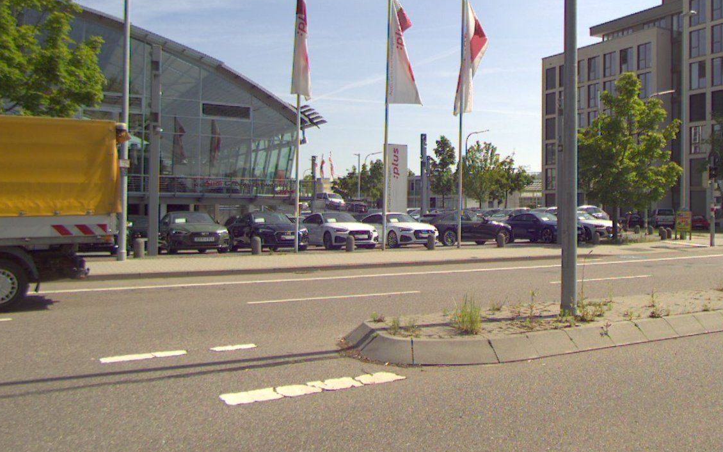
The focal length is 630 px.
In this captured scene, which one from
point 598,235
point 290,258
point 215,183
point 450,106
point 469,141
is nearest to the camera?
point 290,258

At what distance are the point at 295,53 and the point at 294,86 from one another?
0.96 metres

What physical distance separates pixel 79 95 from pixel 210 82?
22884mm

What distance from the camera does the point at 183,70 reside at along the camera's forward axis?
38274mm

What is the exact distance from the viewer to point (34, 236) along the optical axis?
8827 millimetres

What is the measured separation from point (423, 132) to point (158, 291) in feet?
88.0

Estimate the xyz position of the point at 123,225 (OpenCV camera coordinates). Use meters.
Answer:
(-3.40, -0.02, 9.30)

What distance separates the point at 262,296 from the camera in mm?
9662

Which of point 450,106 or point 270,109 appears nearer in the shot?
point 450,106

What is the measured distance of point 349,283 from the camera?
11486mm

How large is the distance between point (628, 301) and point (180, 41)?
31918mm

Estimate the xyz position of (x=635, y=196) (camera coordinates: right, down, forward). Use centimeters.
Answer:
(1166, -117, 2615)

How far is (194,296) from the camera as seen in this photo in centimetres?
989

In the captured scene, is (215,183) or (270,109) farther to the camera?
(270,109)

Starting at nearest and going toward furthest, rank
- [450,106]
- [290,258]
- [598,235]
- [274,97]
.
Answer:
1. [290,258]
2. [450,106]
3. [598,235]
4. [274,97]

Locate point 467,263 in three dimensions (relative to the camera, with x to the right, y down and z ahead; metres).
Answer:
(2.69, 0.90, 15.84)

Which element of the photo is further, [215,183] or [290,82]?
[215,183]

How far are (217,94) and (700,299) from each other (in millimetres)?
37928

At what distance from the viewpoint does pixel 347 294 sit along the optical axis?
9639mm

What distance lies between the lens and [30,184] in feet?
28.7

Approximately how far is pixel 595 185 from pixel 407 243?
9.78 m

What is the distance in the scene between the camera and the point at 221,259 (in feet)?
51.1

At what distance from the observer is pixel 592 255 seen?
1814 centimetres
